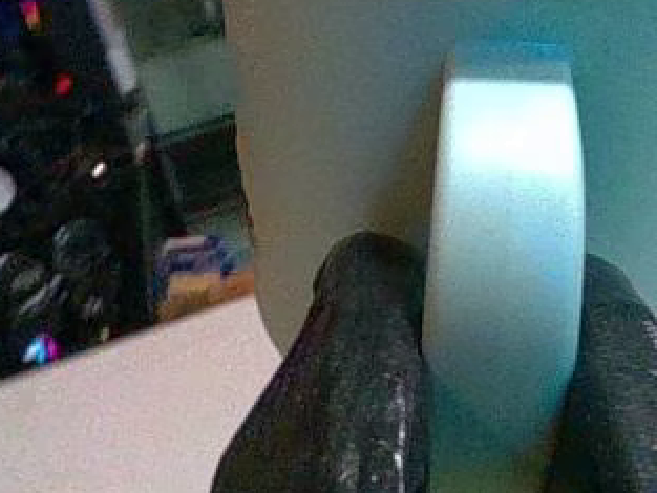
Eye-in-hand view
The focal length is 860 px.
Looking at the spot at [397, 141] and the spot at [653, 353], the camera sits closer to the spot at [653, 353].
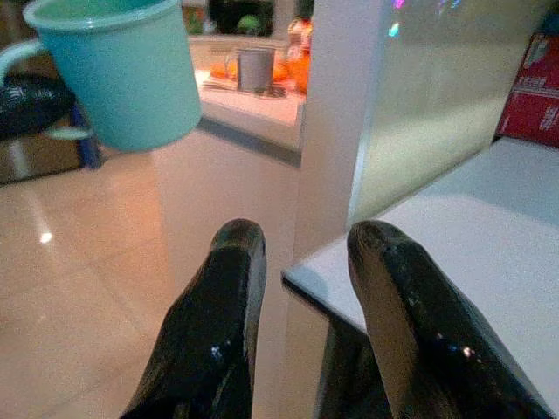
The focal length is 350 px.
Looking at the spot at [384, 141] and the spot at [101, 27], the camera sits closer to the spot at [101, 27].
